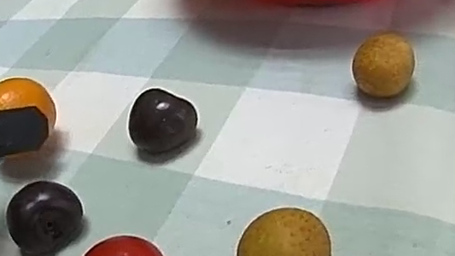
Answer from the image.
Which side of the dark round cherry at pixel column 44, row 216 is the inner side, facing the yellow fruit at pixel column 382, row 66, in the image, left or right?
Right.
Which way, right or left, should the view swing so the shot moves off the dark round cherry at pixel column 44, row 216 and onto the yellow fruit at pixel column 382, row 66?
Right.
